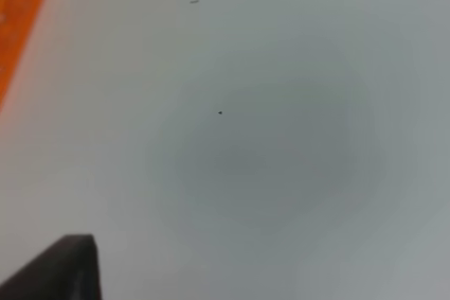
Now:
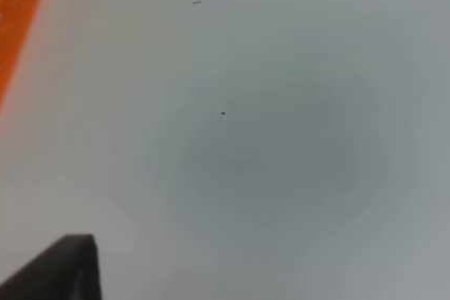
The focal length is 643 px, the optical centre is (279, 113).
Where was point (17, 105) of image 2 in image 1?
[18, 107]
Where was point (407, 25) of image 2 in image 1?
[411, 32]
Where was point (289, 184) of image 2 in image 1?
[291, 192]
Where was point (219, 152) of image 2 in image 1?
[221, 157]
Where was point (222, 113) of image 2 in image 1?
[224, 119]
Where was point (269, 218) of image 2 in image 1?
[270, 226]
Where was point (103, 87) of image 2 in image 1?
[104, 90]
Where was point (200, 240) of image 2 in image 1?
[200, 246]
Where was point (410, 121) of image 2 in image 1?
[413, 129]
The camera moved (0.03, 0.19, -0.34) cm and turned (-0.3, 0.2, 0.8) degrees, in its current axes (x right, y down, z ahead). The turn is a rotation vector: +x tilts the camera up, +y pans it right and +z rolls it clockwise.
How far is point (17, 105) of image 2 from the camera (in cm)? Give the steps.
Same point in image 1: (18, 107)
Lens distortion: small
With the camera's turn undone = (18, 107) rotated by (0.3, -0.2, -0.8) degrees = (15, 107)
Shift in x = 15 − 17 = -2 px, too small to triangulate
Depth ≈ 47.4 cm
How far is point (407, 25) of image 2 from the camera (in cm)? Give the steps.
Same point in image 1: (411, 32)
Lens distortion: small
With the camera's turn undone = (411, 32) rotated by (0.3, -0.2, -0.8) degrees = (408, 27)
Shift in y = 27 − 25 = 2 px, too small to triangulate
Depth ≈ 53.3 cm
